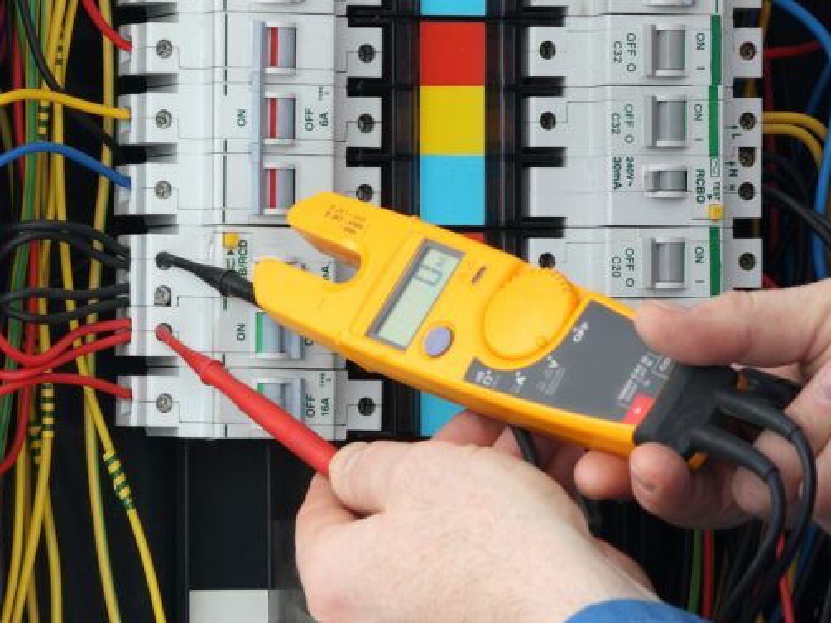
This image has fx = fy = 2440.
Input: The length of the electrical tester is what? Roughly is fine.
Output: ~7 in
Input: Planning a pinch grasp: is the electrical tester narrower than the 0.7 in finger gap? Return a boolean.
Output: false
